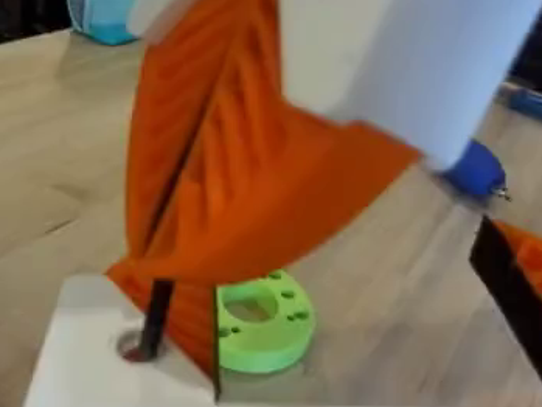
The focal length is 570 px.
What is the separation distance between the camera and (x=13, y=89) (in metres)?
0.58

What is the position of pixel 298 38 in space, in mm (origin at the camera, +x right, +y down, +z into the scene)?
(5, -31, 107)

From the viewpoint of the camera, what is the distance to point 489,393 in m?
0.38

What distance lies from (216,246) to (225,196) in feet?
0.04

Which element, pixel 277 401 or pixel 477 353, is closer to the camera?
pixel 277 401

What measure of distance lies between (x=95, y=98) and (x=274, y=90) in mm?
522

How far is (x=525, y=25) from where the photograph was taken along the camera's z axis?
0.353 feet

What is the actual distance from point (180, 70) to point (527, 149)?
646 millimetres

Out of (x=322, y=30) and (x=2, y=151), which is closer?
(x=322, y=30)

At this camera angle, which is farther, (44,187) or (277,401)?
(44,187)

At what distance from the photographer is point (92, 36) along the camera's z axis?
2.391 feet

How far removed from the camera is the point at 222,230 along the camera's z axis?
124mm

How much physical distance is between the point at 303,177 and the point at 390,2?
1.39 inches

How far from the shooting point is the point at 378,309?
420 millimetres

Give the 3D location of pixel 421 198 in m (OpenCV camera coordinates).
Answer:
(0.144, -0.005, 0.564)

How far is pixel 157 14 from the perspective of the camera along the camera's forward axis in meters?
0.16

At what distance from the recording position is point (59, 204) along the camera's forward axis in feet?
1.44

